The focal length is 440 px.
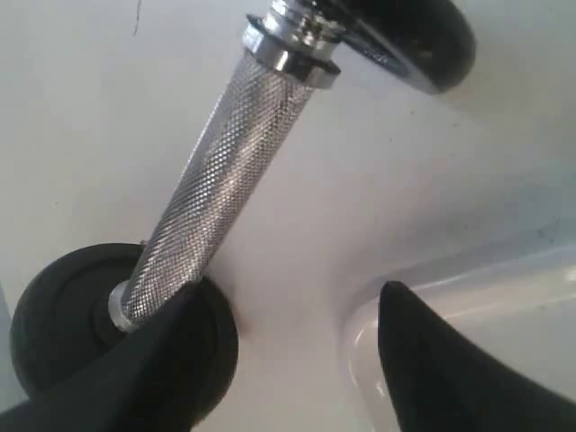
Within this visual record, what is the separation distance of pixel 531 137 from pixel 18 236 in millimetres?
361

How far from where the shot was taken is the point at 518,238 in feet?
0.483

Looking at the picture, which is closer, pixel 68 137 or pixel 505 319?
pixel 505 319

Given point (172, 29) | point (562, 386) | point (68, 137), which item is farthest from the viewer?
point (68, 137)

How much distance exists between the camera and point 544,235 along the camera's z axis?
0.143 m

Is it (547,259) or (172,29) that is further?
(172,29)

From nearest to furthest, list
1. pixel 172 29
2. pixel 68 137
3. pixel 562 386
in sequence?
pixel 562 386 → pixel 172 29 → pixel 68 137

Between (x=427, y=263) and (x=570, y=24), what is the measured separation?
8.9 cm

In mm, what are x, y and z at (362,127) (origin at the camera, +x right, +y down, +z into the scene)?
(30, -27, 176)

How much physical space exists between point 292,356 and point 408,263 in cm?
7.5

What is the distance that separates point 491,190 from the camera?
15.2 cm

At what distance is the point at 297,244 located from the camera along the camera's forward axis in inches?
7.78

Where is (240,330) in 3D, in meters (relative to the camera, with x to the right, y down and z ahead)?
(-0.023, 0.067, 0.222)

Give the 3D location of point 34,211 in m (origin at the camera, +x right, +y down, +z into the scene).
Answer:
(-0.188, 0.012, 0.334)

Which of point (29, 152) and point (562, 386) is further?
point (29, 152)

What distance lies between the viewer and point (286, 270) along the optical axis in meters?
0.202

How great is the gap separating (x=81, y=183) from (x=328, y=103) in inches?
7.43

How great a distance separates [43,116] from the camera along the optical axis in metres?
0.314

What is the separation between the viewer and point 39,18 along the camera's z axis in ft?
1.008

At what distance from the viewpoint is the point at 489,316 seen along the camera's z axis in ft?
0.494

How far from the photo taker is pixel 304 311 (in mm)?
198

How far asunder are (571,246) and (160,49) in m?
0.204

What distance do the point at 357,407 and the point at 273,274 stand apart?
66 millimetres
